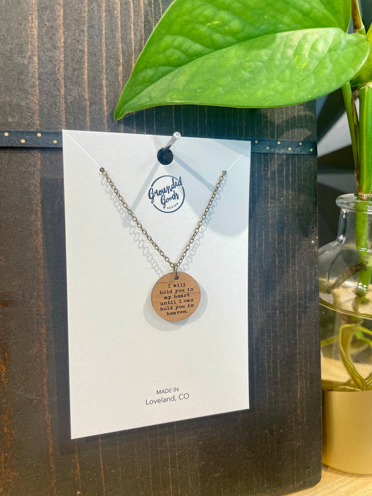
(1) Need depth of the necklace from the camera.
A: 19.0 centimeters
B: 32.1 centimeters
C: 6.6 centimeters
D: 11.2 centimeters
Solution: A
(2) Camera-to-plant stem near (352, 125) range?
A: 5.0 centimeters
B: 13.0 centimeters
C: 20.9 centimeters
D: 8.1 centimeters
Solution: C
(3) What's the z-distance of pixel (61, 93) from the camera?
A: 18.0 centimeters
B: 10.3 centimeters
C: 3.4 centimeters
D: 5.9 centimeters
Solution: A
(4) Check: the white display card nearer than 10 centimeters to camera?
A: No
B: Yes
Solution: A
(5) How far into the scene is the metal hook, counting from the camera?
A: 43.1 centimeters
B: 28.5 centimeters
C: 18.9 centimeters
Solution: C
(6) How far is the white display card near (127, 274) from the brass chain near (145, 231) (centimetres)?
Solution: 2.0 centimeters
